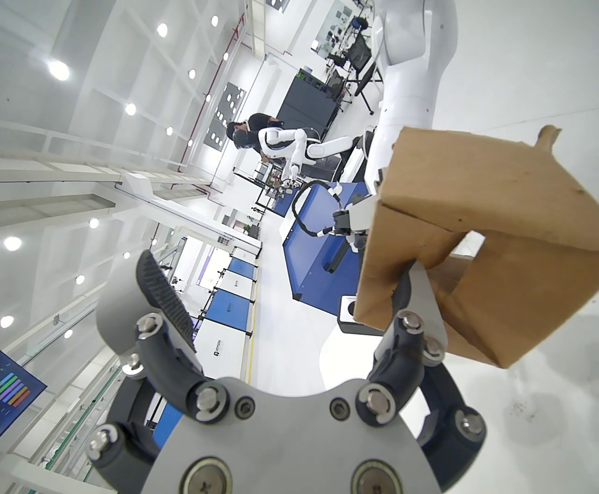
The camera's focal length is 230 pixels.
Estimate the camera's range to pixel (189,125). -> 861 centimeters
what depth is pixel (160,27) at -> 564 centimeters
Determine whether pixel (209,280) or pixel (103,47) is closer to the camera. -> pixel (103,47)
